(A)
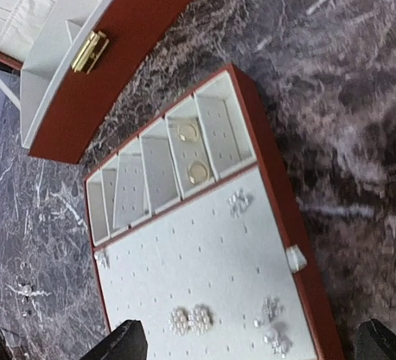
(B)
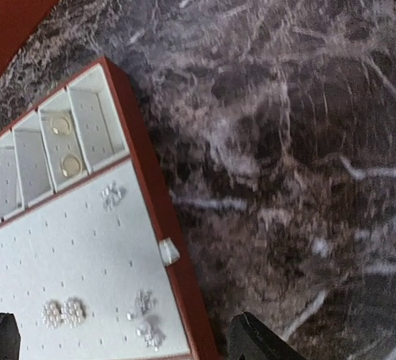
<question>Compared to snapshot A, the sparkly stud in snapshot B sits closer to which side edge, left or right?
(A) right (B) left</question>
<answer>(B) left</answer>
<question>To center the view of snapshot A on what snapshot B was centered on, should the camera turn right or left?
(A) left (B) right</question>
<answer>(B) right</answer>
